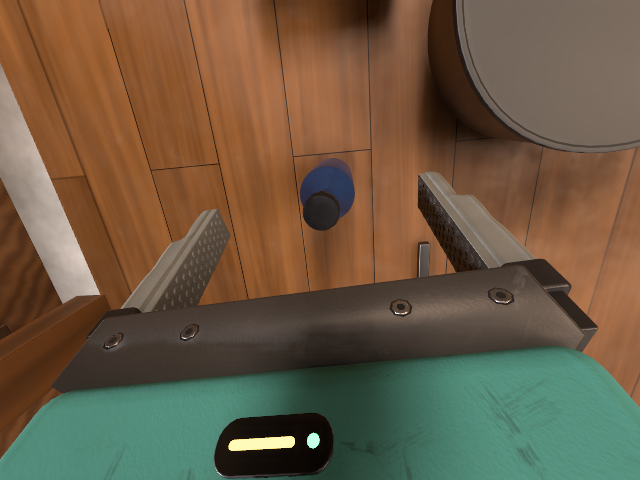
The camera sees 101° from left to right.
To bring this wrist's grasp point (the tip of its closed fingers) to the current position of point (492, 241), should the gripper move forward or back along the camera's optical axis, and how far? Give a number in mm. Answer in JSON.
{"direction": "back", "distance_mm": 64}

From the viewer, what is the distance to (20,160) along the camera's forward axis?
1361 millimetres

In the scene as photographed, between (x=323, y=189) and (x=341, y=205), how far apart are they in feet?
0.087

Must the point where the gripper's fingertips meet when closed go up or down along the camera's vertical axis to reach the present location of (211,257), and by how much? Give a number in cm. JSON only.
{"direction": "down", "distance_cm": 2.8}

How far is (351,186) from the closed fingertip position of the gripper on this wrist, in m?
0.134

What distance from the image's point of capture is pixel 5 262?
1.430 ft

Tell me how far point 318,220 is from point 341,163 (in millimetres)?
160

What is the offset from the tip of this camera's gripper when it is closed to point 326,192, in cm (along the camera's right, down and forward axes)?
(0.7, -2.1, 7.2)

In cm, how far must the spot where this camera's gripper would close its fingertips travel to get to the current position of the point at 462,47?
22.2

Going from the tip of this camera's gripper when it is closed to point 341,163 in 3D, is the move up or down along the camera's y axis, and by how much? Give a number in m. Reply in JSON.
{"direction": "up", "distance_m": 0.082}

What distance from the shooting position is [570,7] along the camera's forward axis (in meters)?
0.227

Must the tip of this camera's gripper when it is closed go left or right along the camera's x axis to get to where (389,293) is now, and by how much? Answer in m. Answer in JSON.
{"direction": "right", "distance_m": 0.018}

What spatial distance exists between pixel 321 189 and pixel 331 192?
0.010 metres

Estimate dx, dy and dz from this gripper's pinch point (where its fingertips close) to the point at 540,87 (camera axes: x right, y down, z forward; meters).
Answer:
(0.207, -0.123, 0.097)

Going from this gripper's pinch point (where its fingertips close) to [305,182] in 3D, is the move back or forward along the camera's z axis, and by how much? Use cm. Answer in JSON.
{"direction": "forward", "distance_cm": 12.4}

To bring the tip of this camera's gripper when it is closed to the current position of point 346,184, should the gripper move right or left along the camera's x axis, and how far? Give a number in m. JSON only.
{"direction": "right", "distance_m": 0.028}

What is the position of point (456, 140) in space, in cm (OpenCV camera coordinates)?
(19.7, -14.4, 38.6)

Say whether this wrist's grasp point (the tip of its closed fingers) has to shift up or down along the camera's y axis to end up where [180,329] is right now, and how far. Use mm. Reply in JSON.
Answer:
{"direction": "down", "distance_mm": 41}

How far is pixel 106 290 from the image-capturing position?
0.536 metres

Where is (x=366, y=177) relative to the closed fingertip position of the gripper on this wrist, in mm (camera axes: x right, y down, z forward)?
(74, -78, 263)
